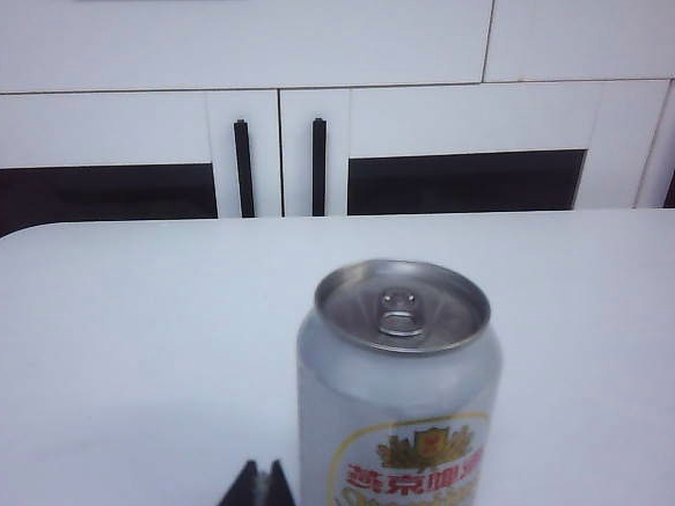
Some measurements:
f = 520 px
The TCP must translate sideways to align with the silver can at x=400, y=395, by 3.4 cm to the right.
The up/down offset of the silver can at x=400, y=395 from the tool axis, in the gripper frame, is 2.8 cm down.
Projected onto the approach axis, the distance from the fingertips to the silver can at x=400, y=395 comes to 5.2 cm.
